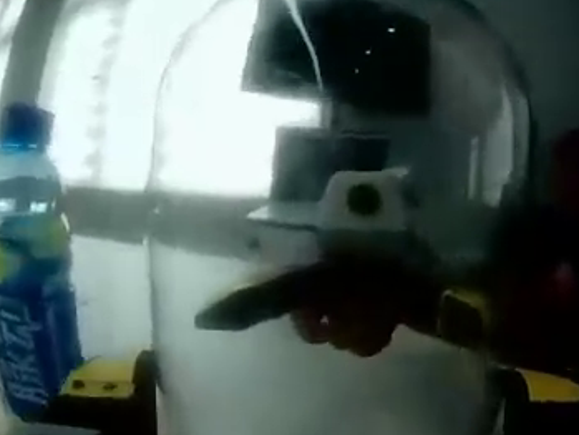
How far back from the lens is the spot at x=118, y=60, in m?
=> Roughly 1.610 m.
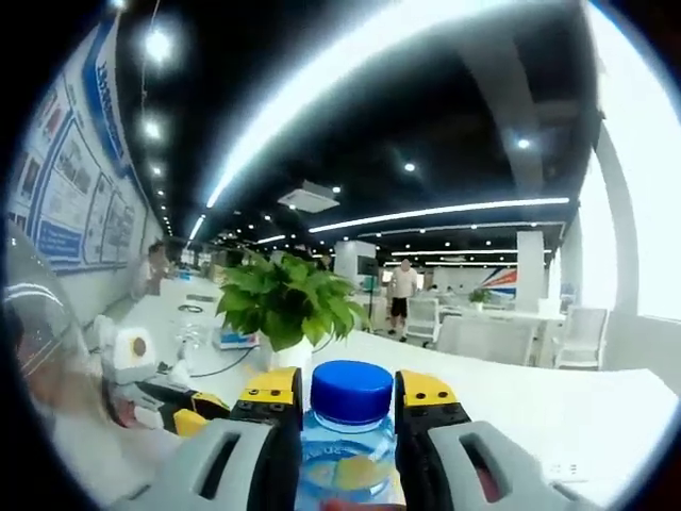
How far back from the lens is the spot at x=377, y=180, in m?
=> Roughly 3.415 m.
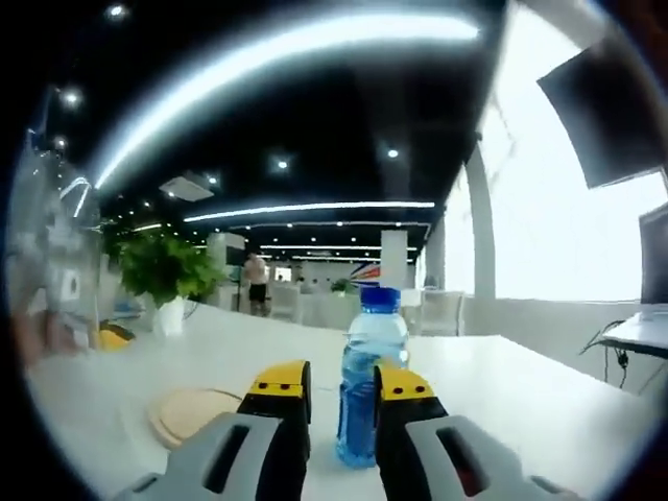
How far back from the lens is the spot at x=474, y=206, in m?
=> Roughly 2.412 m.
